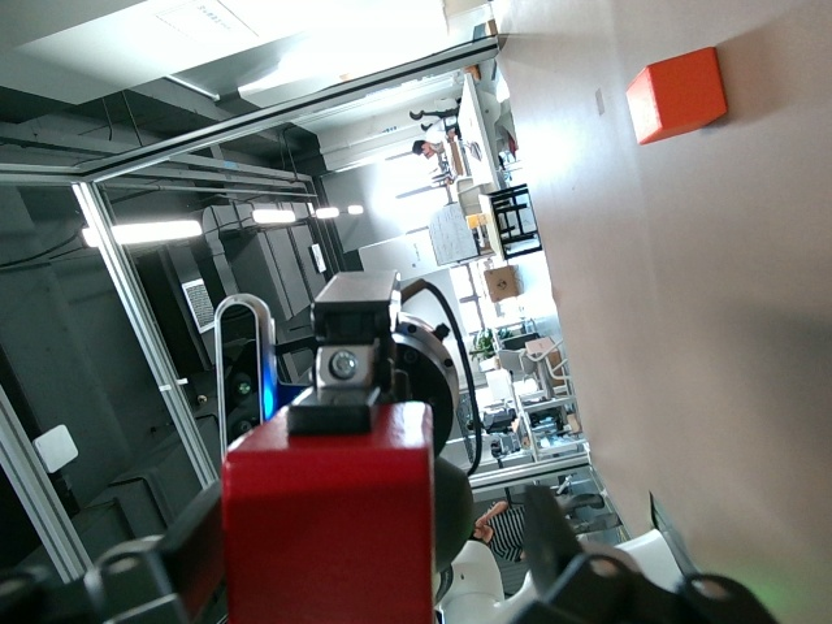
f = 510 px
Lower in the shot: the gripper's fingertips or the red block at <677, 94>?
the gripper's fingertips

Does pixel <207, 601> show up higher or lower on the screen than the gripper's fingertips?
lower

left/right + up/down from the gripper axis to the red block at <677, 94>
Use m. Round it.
0.20 m right, then 0.20 m up

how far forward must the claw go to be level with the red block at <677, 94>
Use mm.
222 mm

